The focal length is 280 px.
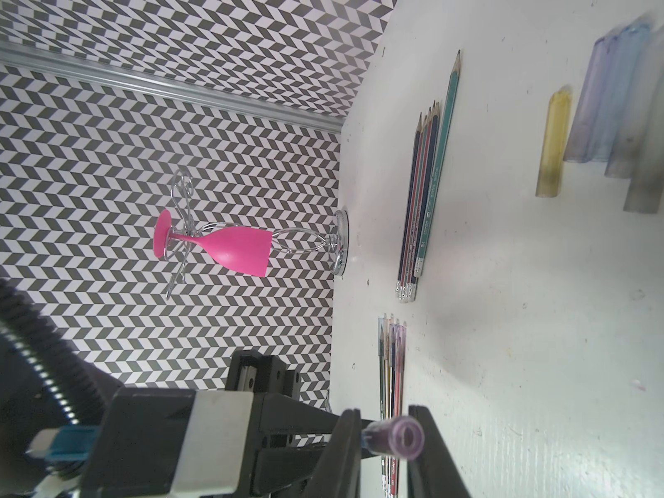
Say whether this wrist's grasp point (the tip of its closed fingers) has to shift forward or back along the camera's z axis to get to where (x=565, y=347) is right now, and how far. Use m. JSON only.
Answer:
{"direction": "forward", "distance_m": 0.028}

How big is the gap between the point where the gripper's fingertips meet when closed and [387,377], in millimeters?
265

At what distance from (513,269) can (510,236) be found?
0.75 inches

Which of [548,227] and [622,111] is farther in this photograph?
[548,227]

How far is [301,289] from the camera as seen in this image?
76.6 cm

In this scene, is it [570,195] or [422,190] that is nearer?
[570,195]

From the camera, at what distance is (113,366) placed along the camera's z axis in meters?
0.691

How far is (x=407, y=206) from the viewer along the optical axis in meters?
0.299

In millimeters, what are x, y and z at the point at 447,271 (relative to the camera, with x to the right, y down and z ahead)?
(99, 18, 222)

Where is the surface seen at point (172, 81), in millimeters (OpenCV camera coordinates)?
(-348, -347, 693)

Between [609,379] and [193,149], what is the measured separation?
0.812 m

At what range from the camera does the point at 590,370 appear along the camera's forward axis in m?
0.108

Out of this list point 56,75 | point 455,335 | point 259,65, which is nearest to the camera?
point 455,335

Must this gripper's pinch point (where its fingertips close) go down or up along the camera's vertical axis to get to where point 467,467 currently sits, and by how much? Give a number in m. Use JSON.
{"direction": "down", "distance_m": 0.093}

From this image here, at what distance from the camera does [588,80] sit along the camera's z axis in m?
0.117

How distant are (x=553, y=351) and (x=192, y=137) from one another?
799 mm

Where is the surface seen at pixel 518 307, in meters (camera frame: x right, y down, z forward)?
(0.110, 0.032, 0.149)

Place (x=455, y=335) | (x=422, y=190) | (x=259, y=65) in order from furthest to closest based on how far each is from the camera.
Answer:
(x=259, y=65) > (x=422, y=190) > (x=455, y=335)

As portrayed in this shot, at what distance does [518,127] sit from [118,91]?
830 millimetres

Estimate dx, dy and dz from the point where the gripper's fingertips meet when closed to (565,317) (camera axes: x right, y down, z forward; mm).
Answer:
(100, -24, 29)

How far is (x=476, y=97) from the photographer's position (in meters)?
0.199

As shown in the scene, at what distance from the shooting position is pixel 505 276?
0.160 metres

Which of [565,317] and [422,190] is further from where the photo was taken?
[422,190]

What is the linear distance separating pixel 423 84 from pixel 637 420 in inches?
11.73

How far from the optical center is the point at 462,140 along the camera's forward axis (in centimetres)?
21.2

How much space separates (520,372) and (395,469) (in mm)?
127

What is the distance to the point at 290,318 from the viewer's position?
76.0 centimetres
